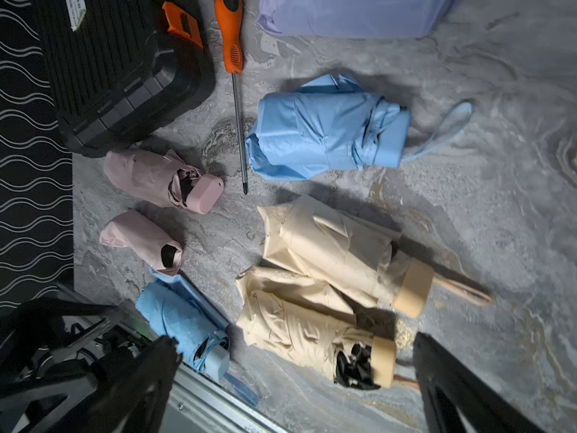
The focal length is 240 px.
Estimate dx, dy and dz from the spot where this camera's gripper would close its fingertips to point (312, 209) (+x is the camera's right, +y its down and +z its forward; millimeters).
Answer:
(23, -56, 167)

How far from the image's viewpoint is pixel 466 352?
24.5 centimetres

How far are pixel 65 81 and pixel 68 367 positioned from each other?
0.380m

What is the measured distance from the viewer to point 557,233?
0.203 metres

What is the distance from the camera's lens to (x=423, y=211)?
24.8 centimetres

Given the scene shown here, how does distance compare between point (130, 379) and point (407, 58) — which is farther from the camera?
point (407, 58)

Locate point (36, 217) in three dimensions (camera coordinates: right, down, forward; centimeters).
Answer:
(-56.0, 0.2, 55.8)

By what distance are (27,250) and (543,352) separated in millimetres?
883

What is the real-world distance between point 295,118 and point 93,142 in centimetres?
33.4

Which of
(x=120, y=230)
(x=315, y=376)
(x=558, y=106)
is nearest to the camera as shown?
(x=558, y=106)

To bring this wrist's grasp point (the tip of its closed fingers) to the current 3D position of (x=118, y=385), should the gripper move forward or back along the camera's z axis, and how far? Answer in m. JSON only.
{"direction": "back", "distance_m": 0.023}

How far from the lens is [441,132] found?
233 mm

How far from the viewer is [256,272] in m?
0.327

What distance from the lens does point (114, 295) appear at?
51.7cm

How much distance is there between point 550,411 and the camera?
0.219 meters

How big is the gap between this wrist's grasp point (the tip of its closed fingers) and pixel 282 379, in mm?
305

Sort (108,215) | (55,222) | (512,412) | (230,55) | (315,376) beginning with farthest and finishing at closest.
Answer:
(55,222) > (108,215) > (315,376) > (230,55) > (512,412)

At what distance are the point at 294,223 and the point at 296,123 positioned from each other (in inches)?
3.83

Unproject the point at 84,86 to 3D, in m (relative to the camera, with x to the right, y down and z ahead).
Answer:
(-0.288, -0.171, 0.349)

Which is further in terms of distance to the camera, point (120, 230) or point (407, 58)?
point (120, 230)

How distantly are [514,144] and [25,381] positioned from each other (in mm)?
442

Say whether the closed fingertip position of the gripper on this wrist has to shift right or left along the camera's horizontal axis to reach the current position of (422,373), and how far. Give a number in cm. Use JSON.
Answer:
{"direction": "right", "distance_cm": 4.6}

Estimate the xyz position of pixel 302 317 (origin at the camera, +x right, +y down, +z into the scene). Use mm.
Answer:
(17, 109, 282)

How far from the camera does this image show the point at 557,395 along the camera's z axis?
0.216 metres

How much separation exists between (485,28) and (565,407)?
1.075 feet

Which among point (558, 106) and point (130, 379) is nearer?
point (130, 379)

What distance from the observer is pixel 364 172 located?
270 mm
